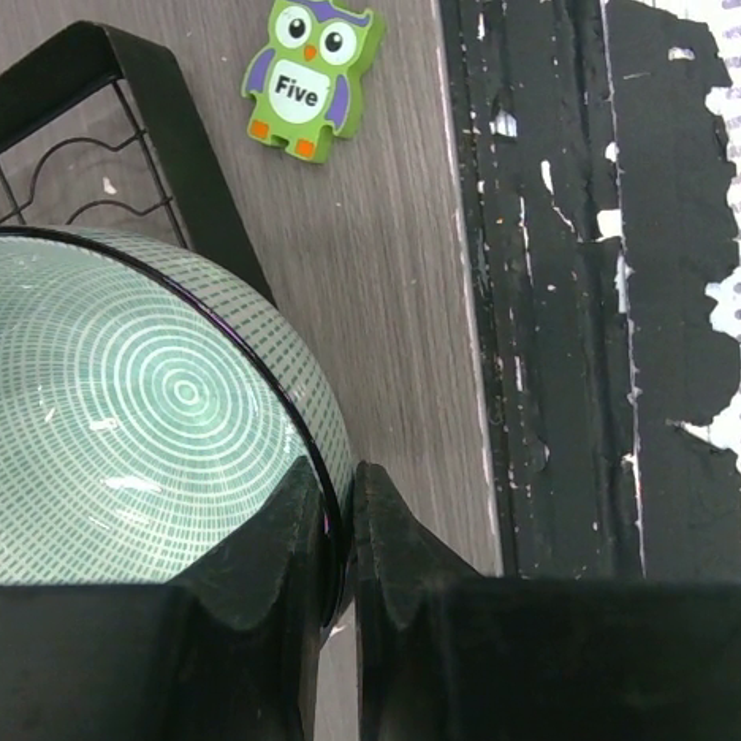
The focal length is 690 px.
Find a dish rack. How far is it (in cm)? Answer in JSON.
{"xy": [73, 148], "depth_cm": 36.1}
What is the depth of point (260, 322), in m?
0.13
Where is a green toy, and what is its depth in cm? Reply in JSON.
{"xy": [303, 78], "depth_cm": 30.8}
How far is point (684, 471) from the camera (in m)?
0.30
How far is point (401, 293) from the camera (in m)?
0.34
